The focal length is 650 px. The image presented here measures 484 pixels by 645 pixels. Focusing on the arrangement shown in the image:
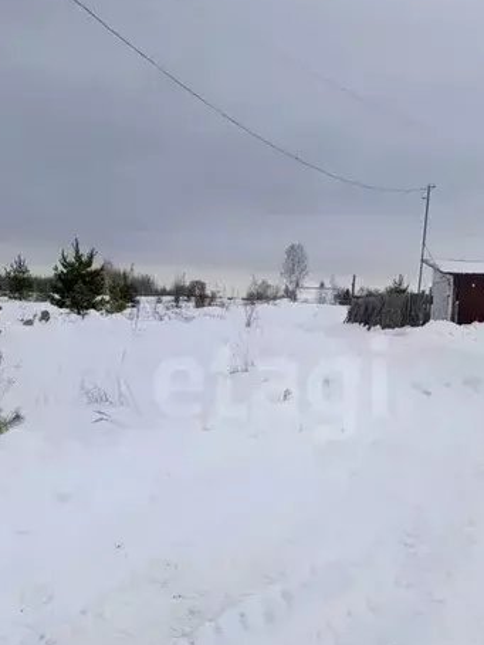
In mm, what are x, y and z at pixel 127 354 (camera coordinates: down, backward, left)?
(623, -12397, 2155)

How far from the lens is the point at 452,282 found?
20.4 m

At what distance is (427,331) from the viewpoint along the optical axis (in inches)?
604

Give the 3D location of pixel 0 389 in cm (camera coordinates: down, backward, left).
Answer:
(77, -742, 270)

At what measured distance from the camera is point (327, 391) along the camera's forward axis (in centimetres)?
790

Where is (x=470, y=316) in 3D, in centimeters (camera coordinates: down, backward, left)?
(-18, -1967, -695)

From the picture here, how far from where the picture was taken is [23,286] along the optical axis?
31.1 meters

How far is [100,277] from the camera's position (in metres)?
25.0

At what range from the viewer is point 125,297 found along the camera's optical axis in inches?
1080

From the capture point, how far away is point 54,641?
2852 millimetres

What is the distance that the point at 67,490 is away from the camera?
441 cm

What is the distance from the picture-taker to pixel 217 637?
2.93m
